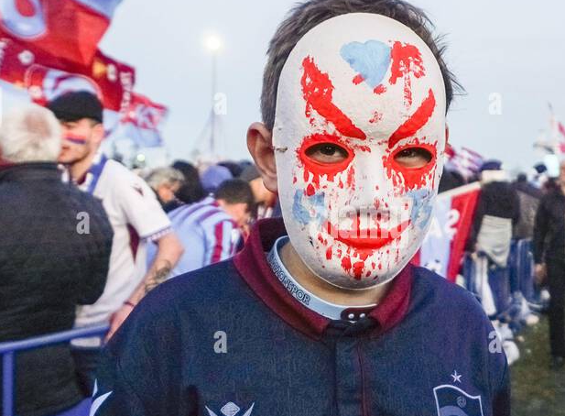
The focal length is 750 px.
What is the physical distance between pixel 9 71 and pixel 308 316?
4.57 meters

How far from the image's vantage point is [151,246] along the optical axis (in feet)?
13.9

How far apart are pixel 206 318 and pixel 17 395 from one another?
2.04 meters

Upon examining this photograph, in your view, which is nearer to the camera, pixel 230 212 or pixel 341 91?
pixel 341 91

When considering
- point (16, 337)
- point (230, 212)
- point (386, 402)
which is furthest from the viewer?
point (230, 212)

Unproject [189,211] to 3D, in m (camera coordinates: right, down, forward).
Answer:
(-0.54, 0.02, 4.54)

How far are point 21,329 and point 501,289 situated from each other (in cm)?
741

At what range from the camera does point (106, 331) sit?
3613mm

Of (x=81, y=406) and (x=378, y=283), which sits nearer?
(x=378, y=283)

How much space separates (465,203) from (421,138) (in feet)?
15.9

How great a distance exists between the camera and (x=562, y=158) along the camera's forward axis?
27.3ft

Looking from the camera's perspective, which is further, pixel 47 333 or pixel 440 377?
pixel 47 333

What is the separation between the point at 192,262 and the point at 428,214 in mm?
2907

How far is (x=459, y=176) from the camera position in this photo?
1010 centimetres

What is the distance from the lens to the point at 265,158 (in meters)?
1.52

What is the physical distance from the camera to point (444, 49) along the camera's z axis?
1541mm

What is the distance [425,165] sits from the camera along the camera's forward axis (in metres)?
1.42

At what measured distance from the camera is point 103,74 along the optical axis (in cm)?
835

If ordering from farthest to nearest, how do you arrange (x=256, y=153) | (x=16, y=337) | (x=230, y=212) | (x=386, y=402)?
(x=230, y=212) > (x=16, y=337) > (x=256, y=153) > (x=386, y=402)

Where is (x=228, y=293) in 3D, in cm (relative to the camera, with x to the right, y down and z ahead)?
(-10, 16, 138)

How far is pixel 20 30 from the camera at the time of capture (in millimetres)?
5422

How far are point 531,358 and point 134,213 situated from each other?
613cm

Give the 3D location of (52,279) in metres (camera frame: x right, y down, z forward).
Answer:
(-0.94, 0.30, 3.20)
